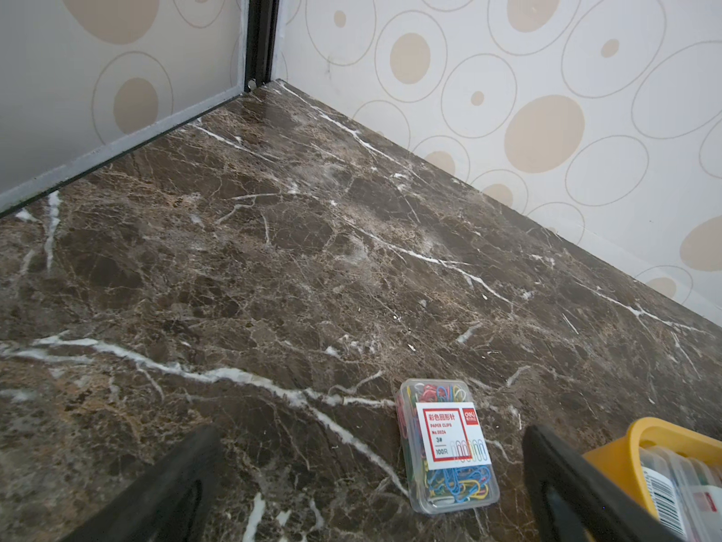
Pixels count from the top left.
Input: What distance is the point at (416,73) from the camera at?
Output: 44.3 centimeters
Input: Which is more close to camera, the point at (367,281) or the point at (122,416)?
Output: the point at (122,416)
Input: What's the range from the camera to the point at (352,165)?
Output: 38.7 centimeters
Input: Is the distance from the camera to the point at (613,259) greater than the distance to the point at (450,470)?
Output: yes
